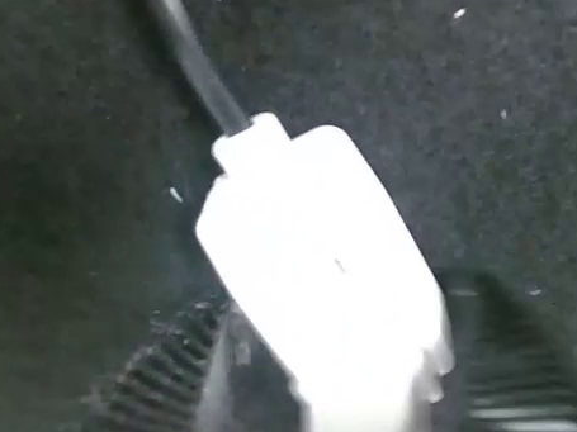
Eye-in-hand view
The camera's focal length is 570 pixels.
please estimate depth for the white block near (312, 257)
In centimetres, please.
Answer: 9.8 centimetres.
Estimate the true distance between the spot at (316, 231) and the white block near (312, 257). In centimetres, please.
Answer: 0.5 centimetres.
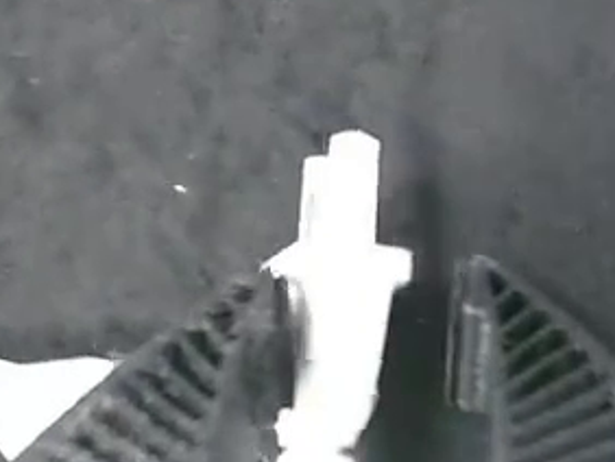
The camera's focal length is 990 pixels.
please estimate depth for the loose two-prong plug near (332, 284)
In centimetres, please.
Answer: 11.9 centimetres.
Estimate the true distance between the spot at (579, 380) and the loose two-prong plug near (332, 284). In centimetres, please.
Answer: 3.1 centimetres.
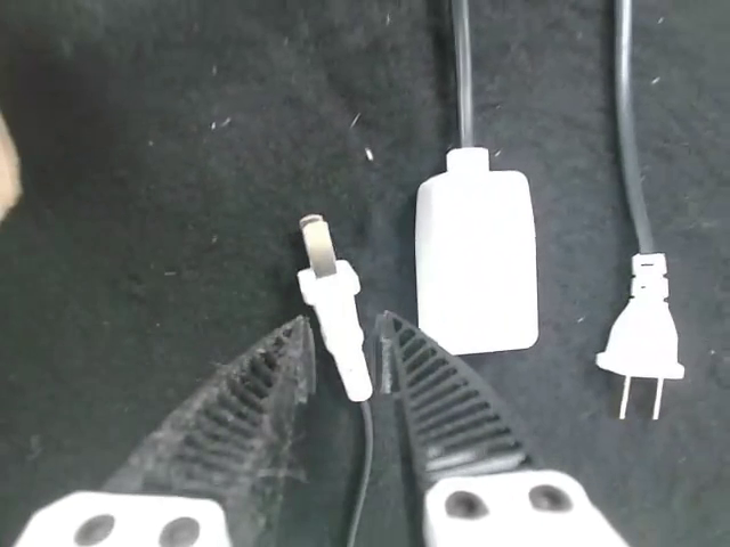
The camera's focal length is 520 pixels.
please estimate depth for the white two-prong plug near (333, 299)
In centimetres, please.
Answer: 12.5 centimetres.
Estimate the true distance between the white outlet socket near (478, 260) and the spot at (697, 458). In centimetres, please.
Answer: 11.6 centimetres.
